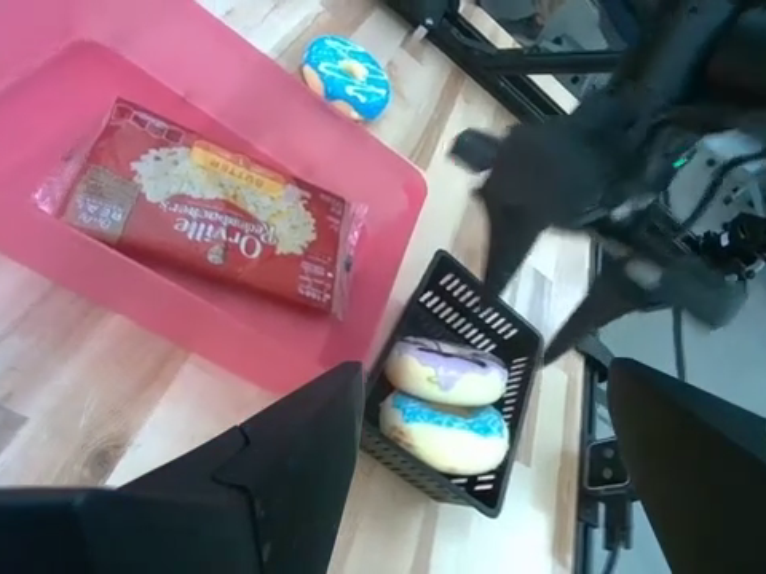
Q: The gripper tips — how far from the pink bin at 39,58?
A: 36.5 centimeters
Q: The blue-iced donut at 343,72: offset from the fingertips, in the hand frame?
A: 10.1 centimeters left, then 8.2 centimeters up, then 39.5 centimeters forward
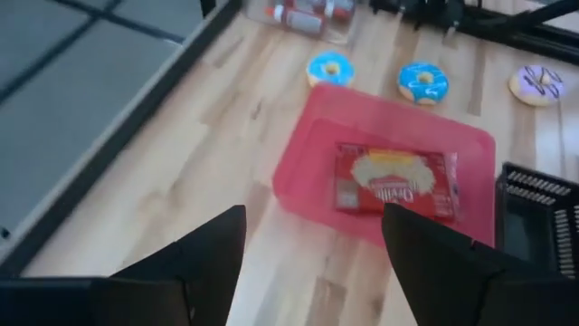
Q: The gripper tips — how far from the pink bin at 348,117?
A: 36.4 centimeters
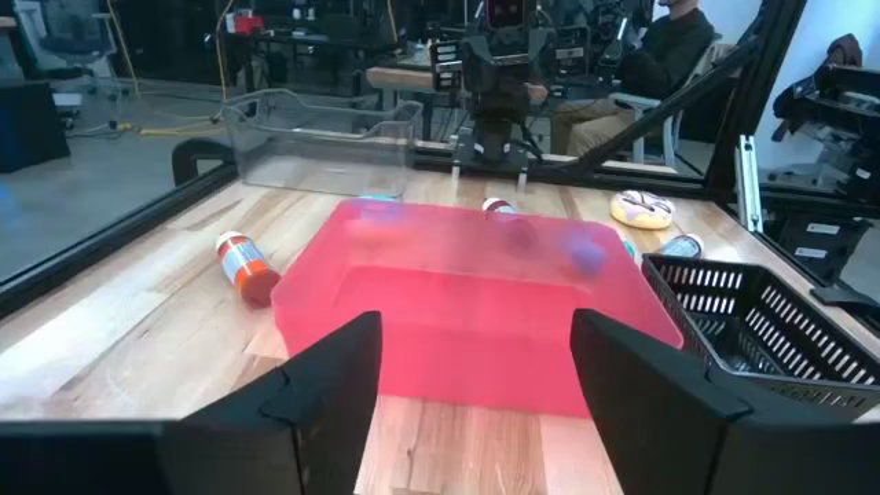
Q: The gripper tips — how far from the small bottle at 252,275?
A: 29.7 centimeters
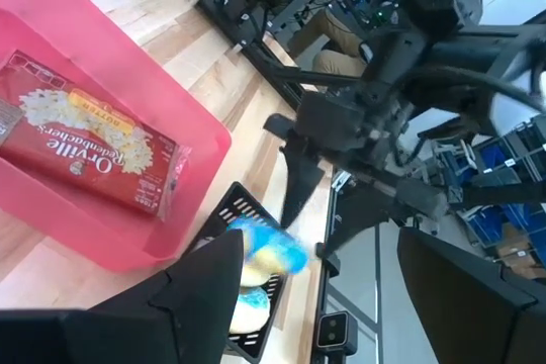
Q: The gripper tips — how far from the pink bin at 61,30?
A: 36.9 centimeters
